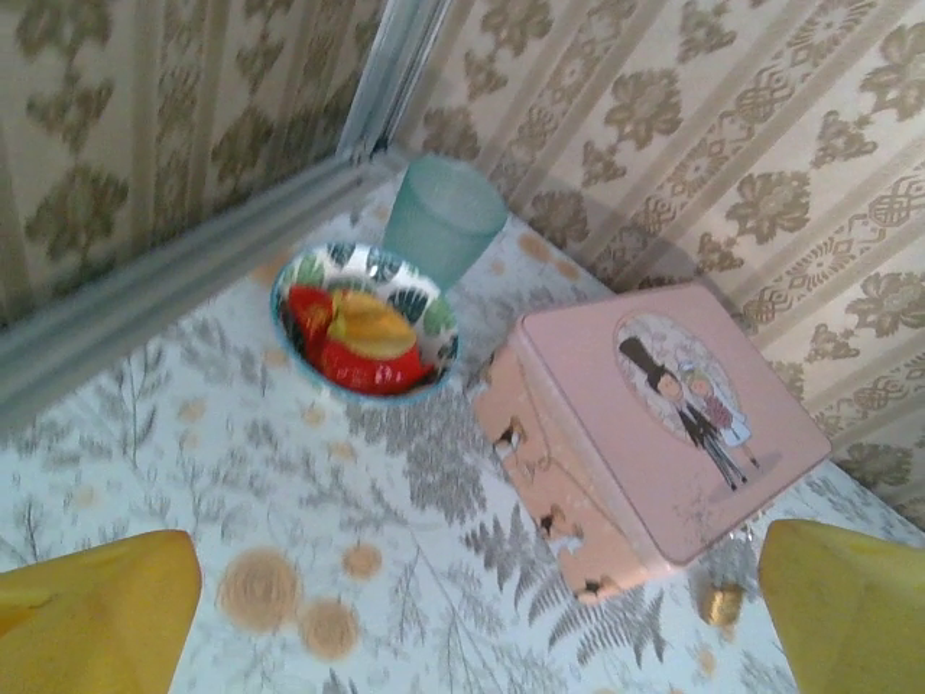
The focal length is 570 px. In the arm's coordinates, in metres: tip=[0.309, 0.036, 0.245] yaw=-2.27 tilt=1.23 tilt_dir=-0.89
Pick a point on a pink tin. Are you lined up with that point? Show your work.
Pink tin: at (643, 430)
Spot straight below the gripper: below the picture
Offset right in the picture ≈ 0.190 m
Offset up in the picture ≈ 0.161 m
Picture right, in the arm's axes = (cos(yaw), sin(yaw)) = (cos(-2.27), sin(-2.27)) = (-0.644, -0.765)
Picture up, in the arm's axes = (-sin(yaw), cos(yaw)) = (0.765, -0.644)
Move = offset right × picture right + offset up × picture up = 0.190 × (-0.644, -0.765) + 0.161 × (0.765, -0.644) = (0.001, -0.249) m
New position = tip + move = (0.309, 0.036) + (0.001, -0.249) = (0.310, -0.213) m
Distance to move = √(0.001² + (-0.249)²) = 0.249 m
Lined up (within 0.02 m)? 0.249 ≥ 0.02, so no
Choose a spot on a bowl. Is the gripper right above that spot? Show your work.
Bowl: at (333, 266)
Spot straight below the gripper: below the picture
Offset right in the picture ≈ -0.014 m
Offset up in the picture ≈ 0.255 m
Picture right, in the arm's axes = (cos(yaw), sin(yaw)) = (cos(-2.27), sin(-2.27)) = (-0.644, -0.765)
Picture up, in the arm's axes = (-sin(yaw), cos(yaw)) = (0.765, -0.644)
Move = offset right × picture right + offset up × picture up = -0.014 × (-0.644, -0.765) + 0.255 × (0.765, -0.644) = (0.204, -0.154) m
New position = tip + move = (0.309, 0.036) + (0.204, -0.154) = (0.513, -0.118) m
Distance to move = √(0.204² + (-0.154)²) = 0.256 m
Lined up (within 0.02 m)? 0.256 ≥ 0.02, so no
